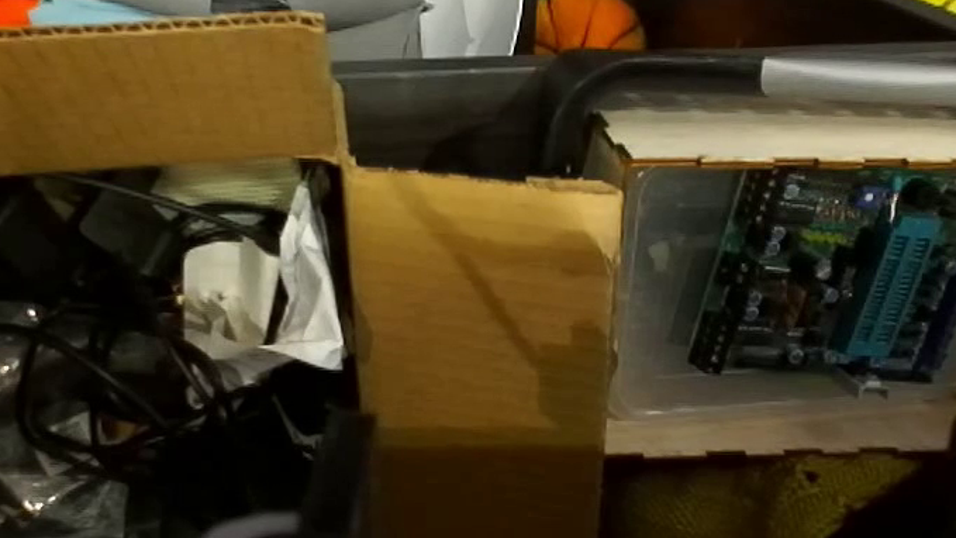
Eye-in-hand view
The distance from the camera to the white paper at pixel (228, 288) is 43.1 cm.
